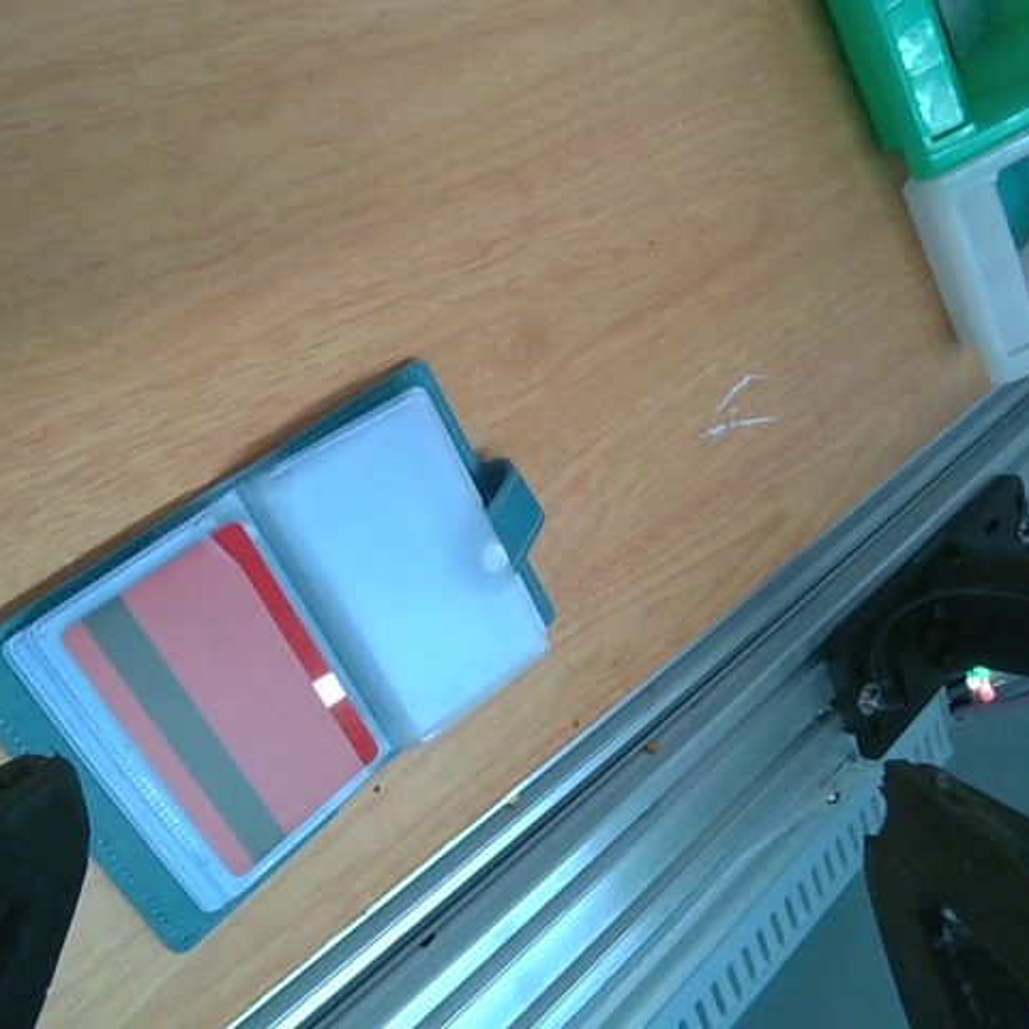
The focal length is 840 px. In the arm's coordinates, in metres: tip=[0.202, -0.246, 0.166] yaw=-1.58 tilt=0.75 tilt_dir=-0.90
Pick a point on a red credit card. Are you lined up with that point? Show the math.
Red credit card: at (202, 659)
Where the gripper would land, going straight down: (142, 633)
Gap right in the picture ≈ 0.016 m
Gap up in the picture ≈ -0.008 m
Picture right, in the arm's axes = (cos(yaw), sin(yaw)) = (cos(-1.58), sin(-1.58)) = (-0.009, -1.000)
Picture up, in the arm's axes = (-sin(yaw), cos(yaw)) = (1.000, -0.009)
Move = gap right × picture right + gap up × picture up = 0.016 × (-0.009, -1.000) + (-0.008) × (1.000, -0.009) = (-0.008, -0.016) m
New position = tip + move = (0.202, -0.246) + (-0.008, -0.016) = (0.194, -0.262) m
Length of the move = √((-0.008)² + (-0.016)²) = 0.018 m
Lined up (within 0.02 m)? 0.018 < 0.02, so yes
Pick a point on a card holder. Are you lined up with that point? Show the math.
Card holder: at (311, 620)
Where the gripper would land, going straight down: (142, 633)
Gap right in the picture ≈ 0.049 m
Gap up in the picture ≈ -0.001 m
Picture right, in the arm's axes = (cos(yaw), sin(yaw)) = (cos(-1.58), sin(-1.58)) = (-0.009, -1.000)
Picture up, in the arm's axes = (-sin(yaw), cos(yaw)) = (1.000, -0.009)
Move = gap right × picture right + gap up × picture up = 0.049 × (-0.009, -1.000) + (-0.001) × (1.000, -0.009) = (-0.001, -0.049) m
New position = tip + move = (0.202, -0.246) + (-0.001, -0.049) = (0.201, -0.295) m
Length of the move = √((-0.001)² + (-0.049)²) = 0.049 m
Lined up (within 0.02 m)? 0.049 ≥ 0.02, so no
